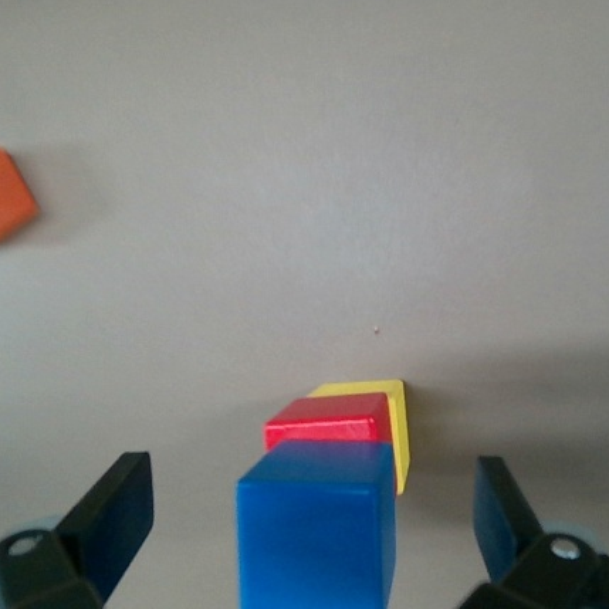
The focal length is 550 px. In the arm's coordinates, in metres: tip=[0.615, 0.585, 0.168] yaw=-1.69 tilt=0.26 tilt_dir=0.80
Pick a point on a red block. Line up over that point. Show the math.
Red block: pixel (357, 416)
Going straight down, the gripper lands at: (366, 415)
Gap right in the picture ≈ -0.004 m
Gap up in the picture ≈ 0.001 m
Picture right, in the arm's axes = (cos(yaw), sin(yaw)) = (cos(-1.69), sin(-1.69)) = (-0.119, -0.993)
Picture up, in the arm's axes = (-sin(yaw), cos(yaw)) = (0.993, -0.119)
Move = gap right * picture right + gap up * picture up = -0.004 * (-0.119, -0.993) + 0.001 * (0.993, -0.119) = (0.001, 0.004) m
Target = tip + move = (0.615, 0.585) + (0.001, 0.004) = (0.616, 0.589) m
Distance to move = sqrt(0.001^2 + 0.004^2) = 0.004 m
Lined up before moving (within 0.02 m)? 0.004 < 0.02, so yes
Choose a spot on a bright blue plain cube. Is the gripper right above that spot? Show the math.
Bright blue plain cube: pixel (315, 506)
Going straight down, the gripper lands at: (366, 415)
Gap right in the picture ≈ -0.008 m
Gap up in the picture ≈ -0.019 m
Picture right, in the arm's axes = (cos(yaw), sin(yaw)) = (cos(-1.69), sin(-1.69)) = (-0.119, -0.993)
Picture up, in the arm's axes = (-sin(yaw), cos(yaw)) = (0.993, -0.119)
Move = gap right * picture right + gap up * picture up = -0.008 * (-0.119, -0.993) + (-0.019) * (0.993, -0.119) = (-0.018, 0.010) m
Target = tip + move = (0.615, 0.585) + (-0.018, 0.010) = (0.597, 0.595) m
Distance to move = sqrt((-0.018)^2 + 0.010^2) = 0.021 m
Lined up (within 0.02 m)? 0.021 >= 0.02, so no
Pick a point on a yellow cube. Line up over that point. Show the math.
Yellow cube: pixel (395, 399)
Going straight down, the gripper lands at: (366, 415)
Gap right in the picture ≈ 0.005 m
Gap up in the picture ≈ -0.003 m
Picture right, in the arm's axes = (cos(yaw), sin(yaw)) = (cos(-1.69), sin(-1.69)) = (-0.119, -0.993)
Picture up, in the arm's axes = (-sin(yaw), cos(yaw)) = (0.993, -0.119)
Move = gap right * picture right + gap up * picture up = 0.005 * (-0.119, -0.993) + (-0.003) * (0.993, -0.119) = (-0.004, -0.005) m
Target = tip + move = (0.615, 0.585) + (-0.004, -0.005) = (0.611, 0.580) m
Distance to move = sqrt((-0.004)^2 + (-0.005)^2) = 0.006 m
Lined up before moving (within 0.02 m)? 0.006 < 0.02, so yes
